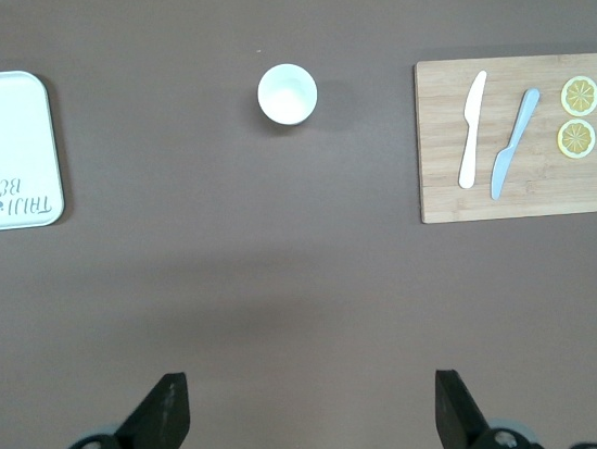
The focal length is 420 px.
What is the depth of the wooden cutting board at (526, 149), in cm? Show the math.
True size ≈ 23.7 cm
Edge pixels: (522, 56), (529, 215)
Apparent size = sqrt((529 - 522)^2 + (215 - 56)^2) = 159 px
Distance from the camera = focal length * true size / apparent size = 420 * 23.7 / 159 = 62.6 cm
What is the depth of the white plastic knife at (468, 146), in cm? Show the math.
True size ≈ 16.9 cm
Edge pixels: (464, 188), (477, 74)
Apparent size = sqrt((477 - 464)^2 + (188 - 74)^2) = 115 px
Distance from the camera = focal length * true size / apparent size = 420 * 16.9 / 115 = 61.7 cm
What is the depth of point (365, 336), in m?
0.66
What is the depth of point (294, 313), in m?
0.65
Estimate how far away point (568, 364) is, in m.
0.68
